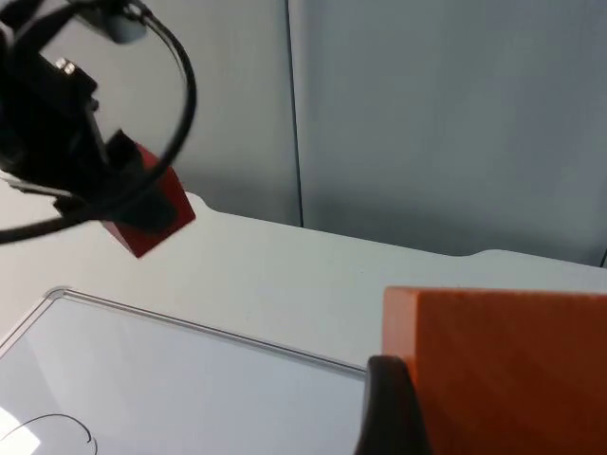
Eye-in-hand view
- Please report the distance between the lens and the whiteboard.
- 23.4 inches.
